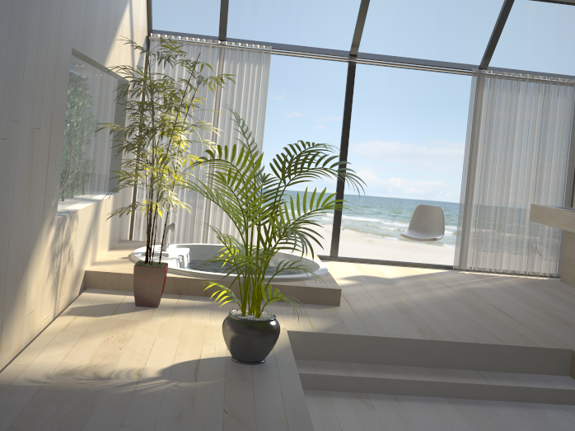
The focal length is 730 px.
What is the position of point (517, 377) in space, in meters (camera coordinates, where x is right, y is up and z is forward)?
(1.43, -1.00, 4.56)

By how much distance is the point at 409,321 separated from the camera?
505 cm

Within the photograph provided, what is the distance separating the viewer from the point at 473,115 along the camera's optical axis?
7.37m

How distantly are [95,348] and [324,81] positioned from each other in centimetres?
1440

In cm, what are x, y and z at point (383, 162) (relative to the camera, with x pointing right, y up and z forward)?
(235, 129, 1769)

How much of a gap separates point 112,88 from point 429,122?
1274 cm

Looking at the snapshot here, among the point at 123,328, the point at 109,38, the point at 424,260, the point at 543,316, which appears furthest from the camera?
the point at 424,260

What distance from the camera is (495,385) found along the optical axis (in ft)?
14.3

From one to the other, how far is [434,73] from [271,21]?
13.6ft

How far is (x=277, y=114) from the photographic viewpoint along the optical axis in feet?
57.6

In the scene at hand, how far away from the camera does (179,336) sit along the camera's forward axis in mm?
4173

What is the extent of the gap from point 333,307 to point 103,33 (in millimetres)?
2496

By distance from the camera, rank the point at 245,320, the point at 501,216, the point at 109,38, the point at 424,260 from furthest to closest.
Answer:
the point at 424,260
the point at 501,216
the point at 109,38
the point at 245,320

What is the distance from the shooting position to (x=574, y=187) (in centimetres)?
763

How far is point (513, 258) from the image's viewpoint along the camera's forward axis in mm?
7560

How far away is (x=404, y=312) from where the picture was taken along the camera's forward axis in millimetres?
5332

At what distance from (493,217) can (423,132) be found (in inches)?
405

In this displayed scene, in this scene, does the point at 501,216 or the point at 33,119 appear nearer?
the point at 33,119

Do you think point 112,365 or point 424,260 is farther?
point 424,260

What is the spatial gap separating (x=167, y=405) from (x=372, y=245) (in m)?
15.0

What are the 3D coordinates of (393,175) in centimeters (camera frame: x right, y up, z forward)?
(259, 99, 1771)

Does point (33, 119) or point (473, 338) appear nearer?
point (33, 119)

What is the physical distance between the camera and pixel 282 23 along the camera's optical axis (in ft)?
56.9
